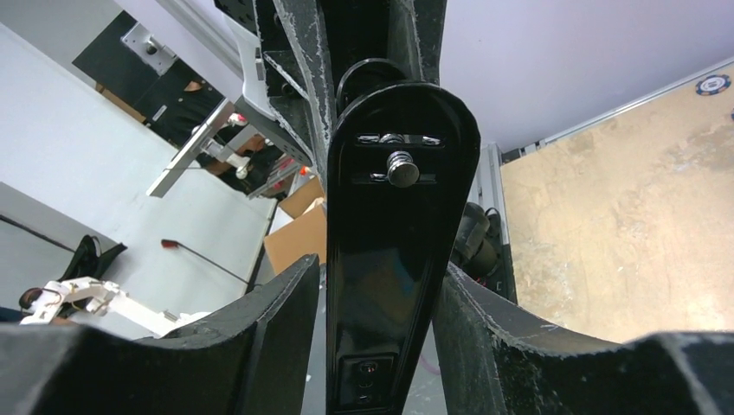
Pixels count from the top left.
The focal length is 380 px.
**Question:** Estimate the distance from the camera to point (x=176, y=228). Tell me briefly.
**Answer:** Somewhere near 102.7 inches.

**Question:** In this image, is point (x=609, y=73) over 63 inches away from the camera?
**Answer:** no

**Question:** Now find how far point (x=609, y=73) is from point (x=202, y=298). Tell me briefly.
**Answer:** Around 103.5 inches.

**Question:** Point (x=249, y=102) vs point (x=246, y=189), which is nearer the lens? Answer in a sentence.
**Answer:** That's point (x=249, y=102).

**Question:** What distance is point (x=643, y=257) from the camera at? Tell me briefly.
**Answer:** About 19.1 inches from the camera.

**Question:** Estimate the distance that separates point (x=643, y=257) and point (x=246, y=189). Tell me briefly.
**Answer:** Roughly 62.9 inches.

